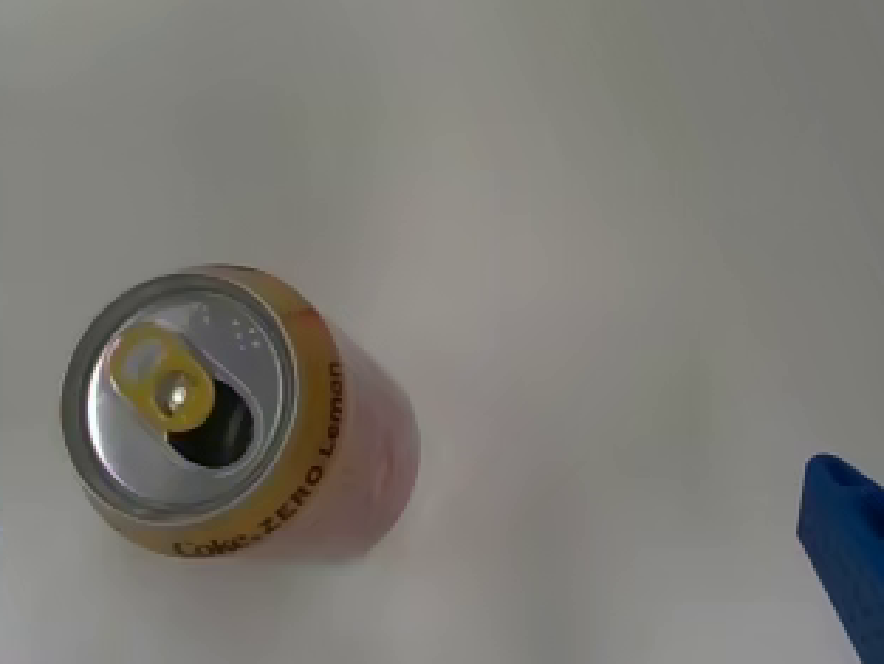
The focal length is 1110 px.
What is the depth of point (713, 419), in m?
0.337
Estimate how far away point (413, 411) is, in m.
0.351
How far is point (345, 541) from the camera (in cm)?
30.4
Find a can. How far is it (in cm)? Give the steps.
Location: (213, 411)
Opposite edges: (240, 269), (240, 549)
Span in pixels = 549 - 269 = 280 px
Physical span ≈ 6.0 cm
Depth = focal length × physical span / span in pixels = 1110 × 6.0 / 280 = 23.8 cm
